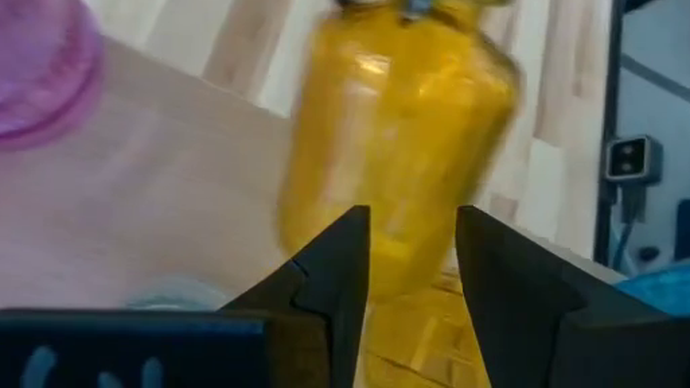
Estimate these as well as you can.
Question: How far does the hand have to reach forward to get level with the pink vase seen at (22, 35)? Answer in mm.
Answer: 10 millimetres

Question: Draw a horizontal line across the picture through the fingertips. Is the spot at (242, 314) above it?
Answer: no

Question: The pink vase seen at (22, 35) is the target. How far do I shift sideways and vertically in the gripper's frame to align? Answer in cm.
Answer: 9.6 centimetres left, then 4.5 centimetres up

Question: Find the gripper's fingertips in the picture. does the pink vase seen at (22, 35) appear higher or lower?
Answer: higher

